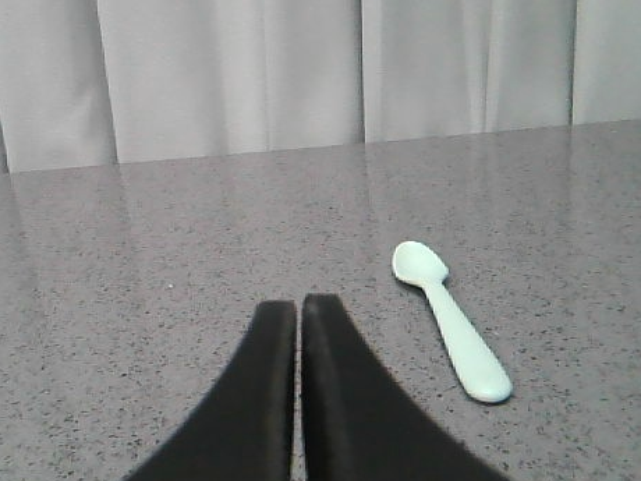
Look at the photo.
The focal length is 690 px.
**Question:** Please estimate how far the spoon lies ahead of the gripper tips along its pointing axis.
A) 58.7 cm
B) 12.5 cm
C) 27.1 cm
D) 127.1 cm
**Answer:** C

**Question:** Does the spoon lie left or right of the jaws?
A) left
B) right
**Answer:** B

